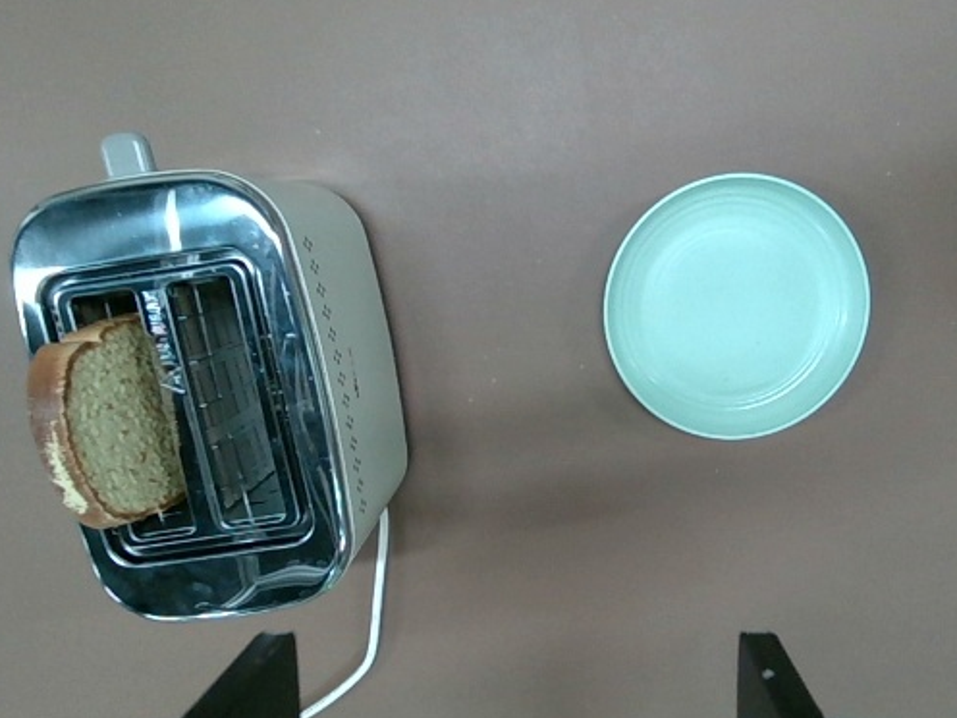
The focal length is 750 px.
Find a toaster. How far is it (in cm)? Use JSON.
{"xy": [246, 278], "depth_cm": 39.2}
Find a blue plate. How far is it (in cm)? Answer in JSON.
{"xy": [739, 288], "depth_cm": 57.0}
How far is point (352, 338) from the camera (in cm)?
46.9
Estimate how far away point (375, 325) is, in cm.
53.4
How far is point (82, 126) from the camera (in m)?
0.548
